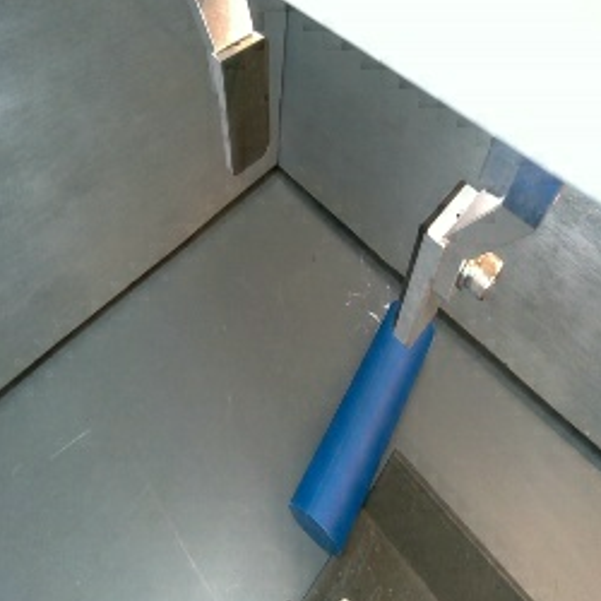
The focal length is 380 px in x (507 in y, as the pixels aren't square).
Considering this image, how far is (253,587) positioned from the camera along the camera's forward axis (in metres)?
0.244

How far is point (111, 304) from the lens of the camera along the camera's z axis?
1.140ft

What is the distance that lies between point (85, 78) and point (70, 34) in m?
0.027

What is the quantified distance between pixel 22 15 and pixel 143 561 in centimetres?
32.8

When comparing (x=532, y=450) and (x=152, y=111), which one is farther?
(x=152, y=111)

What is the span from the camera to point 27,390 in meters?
0.306

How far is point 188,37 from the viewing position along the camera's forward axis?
0.365 metres

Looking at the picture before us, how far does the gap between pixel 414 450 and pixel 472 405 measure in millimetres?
60

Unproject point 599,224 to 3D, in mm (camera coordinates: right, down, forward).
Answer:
(223, -43, 281)

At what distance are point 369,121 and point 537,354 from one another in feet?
0.711

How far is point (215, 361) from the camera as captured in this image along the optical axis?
0.321 meters

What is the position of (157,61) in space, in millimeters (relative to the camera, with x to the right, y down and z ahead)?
(-135, -169, 351)

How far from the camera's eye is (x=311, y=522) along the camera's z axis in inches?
9.28

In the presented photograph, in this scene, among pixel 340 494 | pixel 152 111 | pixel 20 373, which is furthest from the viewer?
pixel 152 111

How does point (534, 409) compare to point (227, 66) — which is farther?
point (534, 409)

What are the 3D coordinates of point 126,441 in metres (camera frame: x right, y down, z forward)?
(-0.135, 0.082, 0.288)

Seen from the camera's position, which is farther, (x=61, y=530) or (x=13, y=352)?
(x=13, y=352)

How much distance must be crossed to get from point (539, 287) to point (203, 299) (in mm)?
286

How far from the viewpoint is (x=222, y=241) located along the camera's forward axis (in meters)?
0.384

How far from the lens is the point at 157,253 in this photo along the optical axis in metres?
0.361

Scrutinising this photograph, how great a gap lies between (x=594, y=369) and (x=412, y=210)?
16.9cm

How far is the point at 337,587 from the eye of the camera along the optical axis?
9.36 inches

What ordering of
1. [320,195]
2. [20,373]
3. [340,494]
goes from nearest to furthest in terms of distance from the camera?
[340,494] → [20,373] → [320,195]
